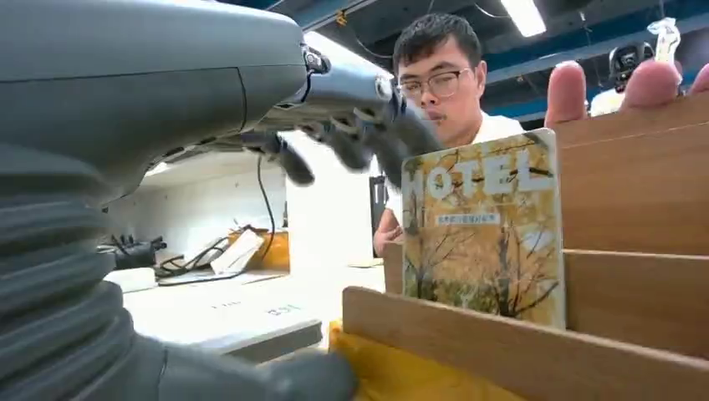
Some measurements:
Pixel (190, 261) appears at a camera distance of 64.9 centimeters.
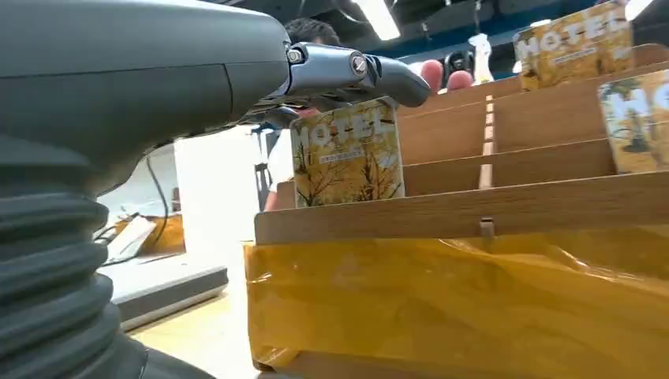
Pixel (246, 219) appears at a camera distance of 69.7 centimeters.
